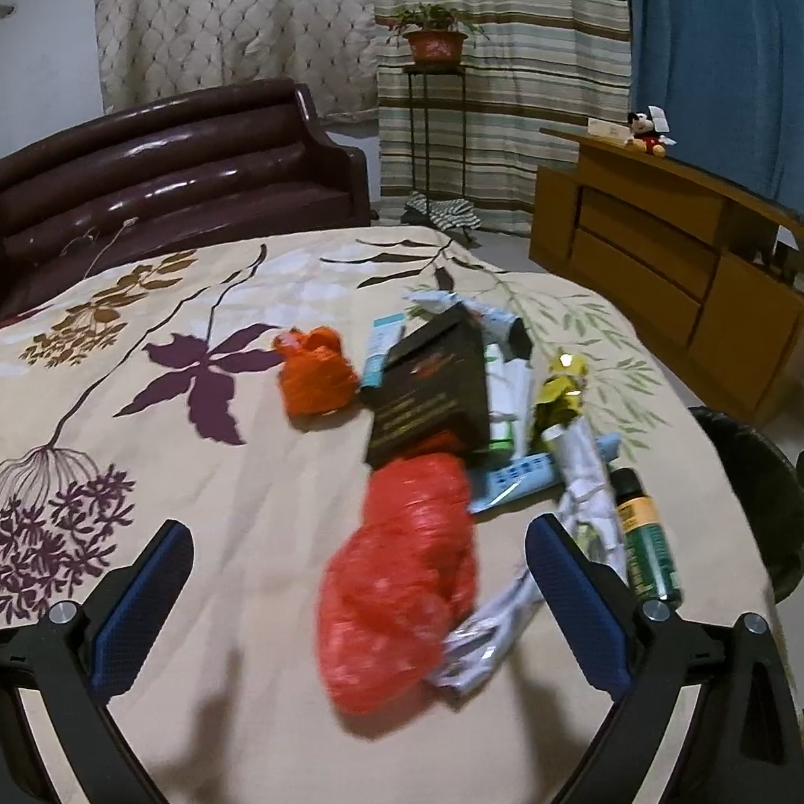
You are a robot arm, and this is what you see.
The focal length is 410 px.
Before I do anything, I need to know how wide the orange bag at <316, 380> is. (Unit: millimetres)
Roughly 37 millimetres.
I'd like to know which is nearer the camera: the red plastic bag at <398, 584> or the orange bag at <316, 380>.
The red plastic bag is closest.
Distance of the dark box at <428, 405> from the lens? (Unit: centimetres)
Estimated at 17.3 centimetres.
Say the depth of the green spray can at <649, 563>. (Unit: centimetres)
Somewhere near 12.5 centimetres.
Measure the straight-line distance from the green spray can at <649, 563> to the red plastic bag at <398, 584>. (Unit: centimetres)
Looks like 10.4 centimetres.
